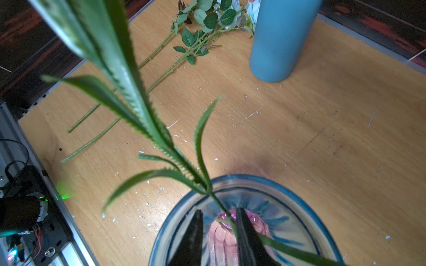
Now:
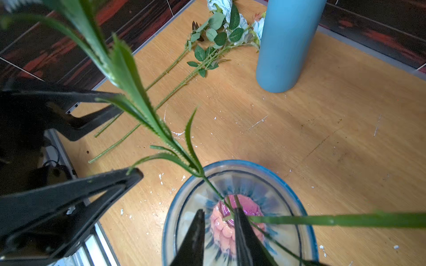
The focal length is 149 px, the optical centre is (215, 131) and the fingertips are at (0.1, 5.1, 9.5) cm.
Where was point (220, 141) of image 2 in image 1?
[212, 134]
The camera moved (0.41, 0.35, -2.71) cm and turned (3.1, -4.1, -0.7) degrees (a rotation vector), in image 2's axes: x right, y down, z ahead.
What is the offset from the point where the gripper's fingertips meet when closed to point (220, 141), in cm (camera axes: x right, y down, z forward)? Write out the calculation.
In image 1: (212, 134)
Lens distortion: small
With the camera's turn undone = (212, 134) rotated by (-3.1, 4.1, 0.7) degrees = (223, 142)
Disparity in x = 223 − 220 = 3 px, too small to triangulate
Estimated depth ≈ 34.9 cm
Right of the camera ≈ 1.2 cm
Down from the camera ≈ 2.0 cm
Offset = (right, down, depth) − fingertips = (1.2, 2.0, 34.9) − (0.1, 5.1, 9.5) = (1.1, -3.1, 25.4) cm
Is that point where the fingertips would close? no
